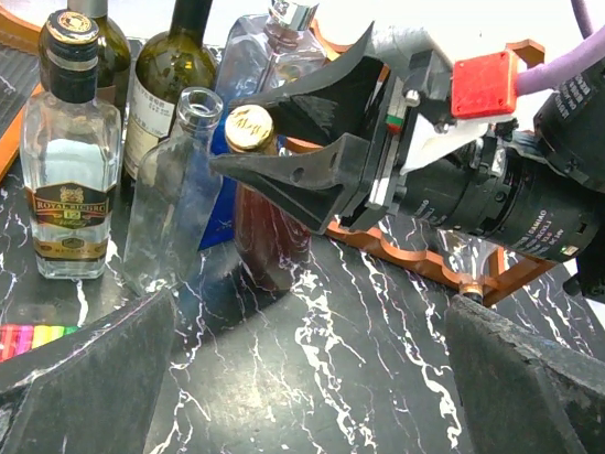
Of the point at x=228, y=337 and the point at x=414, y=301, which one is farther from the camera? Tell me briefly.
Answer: The point at x=414, y=301, by depth.
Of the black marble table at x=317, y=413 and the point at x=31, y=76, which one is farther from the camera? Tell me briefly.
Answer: The point at x=31, y=76, by depth.
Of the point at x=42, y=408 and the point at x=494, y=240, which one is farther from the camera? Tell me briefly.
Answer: The point at x=494, y=240, by depth.
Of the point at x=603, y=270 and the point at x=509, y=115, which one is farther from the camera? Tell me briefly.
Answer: The point at x=603, y=270, by depth.
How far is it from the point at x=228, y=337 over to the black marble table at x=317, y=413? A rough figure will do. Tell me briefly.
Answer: Somewhere around 5 inches.
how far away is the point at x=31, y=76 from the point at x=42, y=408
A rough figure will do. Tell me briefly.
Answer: Around 25 inches, point to point.
